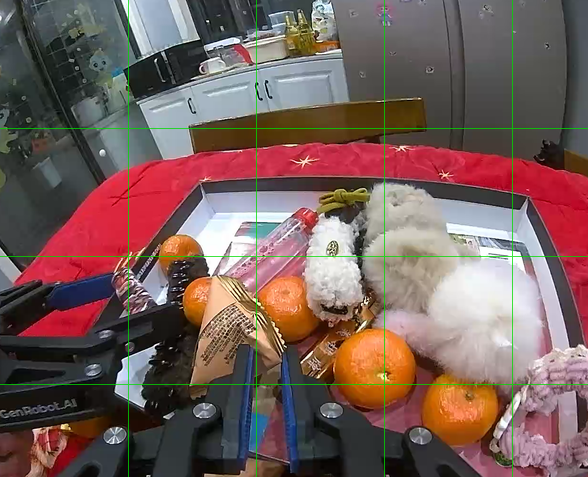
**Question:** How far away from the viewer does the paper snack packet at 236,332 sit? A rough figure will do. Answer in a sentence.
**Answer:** In this image, the depth of the paper snack packet at 236,332 is roughly 12 cm.

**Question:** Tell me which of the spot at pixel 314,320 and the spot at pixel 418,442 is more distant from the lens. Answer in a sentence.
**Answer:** Of the spot at pixel 314,320 and the spot at pixel 418,442, the more remote from the camera is the spot at pixel 314,320.

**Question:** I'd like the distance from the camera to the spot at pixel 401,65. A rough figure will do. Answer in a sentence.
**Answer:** The spot at pixel 401,65 has a depth from the camera of 85 cm.

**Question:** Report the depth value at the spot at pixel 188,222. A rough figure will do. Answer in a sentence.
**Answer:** The spot at pixel 188,222 has a depth from the camera of 27 cm.

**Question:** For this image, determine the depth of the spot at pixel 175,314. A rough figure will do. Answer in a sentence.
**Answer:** From the lens, the spot at pixel 175,314 is about 14 cm away.

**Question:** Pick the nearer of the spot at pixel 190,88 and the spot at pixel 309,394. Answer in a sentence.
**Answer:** Of the spot at pixel 190,88 and the spot at pixel 309,394, the one in front from the camera's view is the spot at pixel 309,394.

